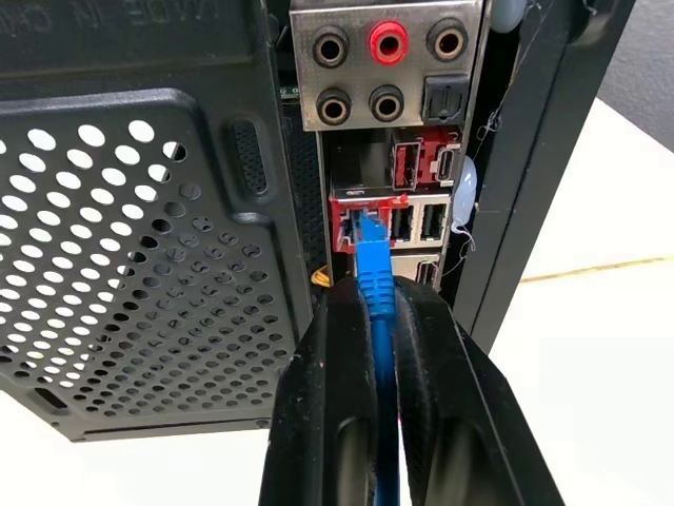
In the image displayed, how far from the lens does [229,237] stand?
0.386 ft

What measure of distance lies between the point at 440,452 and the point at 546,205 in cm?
8.7

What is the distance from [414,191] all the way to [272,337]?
0.247ft

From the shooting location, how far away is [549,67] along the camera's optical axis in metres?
0.093

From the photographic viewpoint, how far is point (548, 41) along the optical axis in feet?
0.291

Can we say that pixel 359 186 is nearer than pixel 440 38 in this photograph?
No

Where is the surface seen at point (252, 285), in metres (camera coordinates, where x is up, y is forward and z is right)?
(-0.010, 0.131, -0.025)

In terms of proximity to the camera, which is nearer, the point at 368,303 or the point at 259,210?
the point at 368,303

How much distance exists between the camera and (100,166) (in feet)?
0.322

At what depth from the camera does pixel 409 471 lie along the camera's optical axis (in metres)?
0.069

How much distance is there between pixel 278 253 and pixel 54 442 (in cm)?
17.1

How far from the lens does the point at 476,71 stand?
92 millimetres

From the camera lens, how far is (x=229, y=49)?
0.083 metres

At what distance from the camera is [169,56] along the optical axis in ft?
0.271

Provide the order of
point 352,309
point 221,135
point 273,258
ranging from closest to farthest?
point 352,309 < point 221,135 < point 273,258

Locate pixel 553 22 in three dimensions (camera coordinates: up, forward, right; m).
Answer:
(0.049, 0.086, 0.046)

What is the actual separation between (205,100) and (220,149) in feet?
0.040

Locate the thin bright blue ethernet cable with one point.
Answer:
[375, 285]
